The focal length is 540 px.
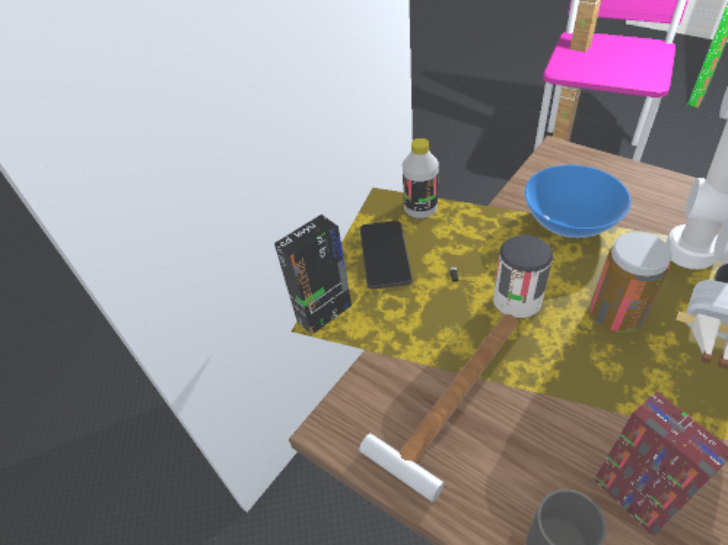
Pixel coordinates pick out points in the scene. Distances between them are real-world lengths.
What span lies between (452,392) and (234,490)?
0.865m

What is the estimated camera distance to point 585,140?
2492mm

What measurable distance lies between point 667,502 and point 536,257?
0.341m

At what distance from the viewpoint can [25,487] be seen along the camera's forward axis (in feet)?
5.070

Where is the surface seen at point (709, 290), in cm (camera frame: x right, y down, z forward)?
(44.1, 2.3, 66.8)

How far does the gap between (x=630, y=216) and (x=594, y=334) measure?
0.948ft

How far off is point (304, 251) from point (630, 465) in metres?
0.460

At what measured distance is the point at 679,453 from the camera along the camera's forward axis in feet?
1.578

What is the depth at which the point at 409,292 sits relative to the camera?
2.837 ft

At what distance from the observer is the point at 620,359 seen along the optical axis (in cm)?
74.1

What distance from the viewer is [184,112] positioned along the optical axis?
2.654 ft

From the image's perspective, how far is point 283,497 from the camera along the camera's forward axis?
4.763ft

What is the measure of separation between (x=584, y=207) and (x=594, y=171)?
66mm

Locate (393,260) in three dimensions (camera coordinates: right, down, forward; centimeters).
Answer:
(5.0, -2.0, 90.7)

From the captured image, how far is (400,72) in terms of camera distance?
4.045 ft

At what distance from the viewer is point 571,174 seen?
38.20 inches

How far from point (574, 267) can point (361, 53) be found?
59.7 cm

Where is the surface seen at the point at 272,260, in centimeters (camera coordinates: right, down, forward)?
(-18.8, -2.5, 110.9)
